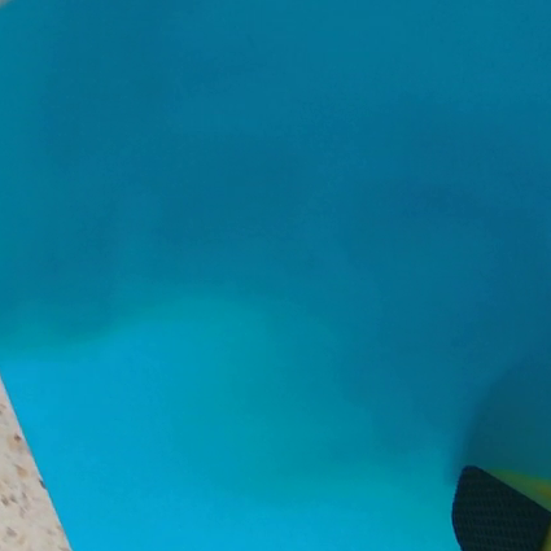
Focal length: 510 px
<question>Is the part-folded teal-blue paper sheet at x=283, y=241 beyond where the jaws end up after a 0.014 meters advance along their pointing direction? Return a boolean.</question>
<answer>true</answer>
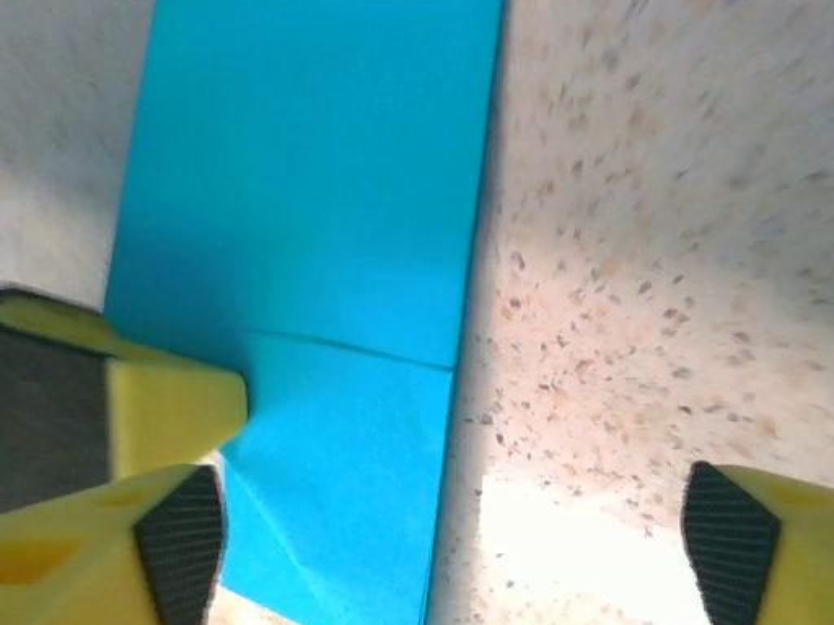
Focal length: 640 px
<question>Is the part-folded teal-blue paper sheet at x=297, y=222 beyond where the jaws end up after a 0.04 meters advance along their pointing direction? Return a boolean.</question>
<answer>true</answer>
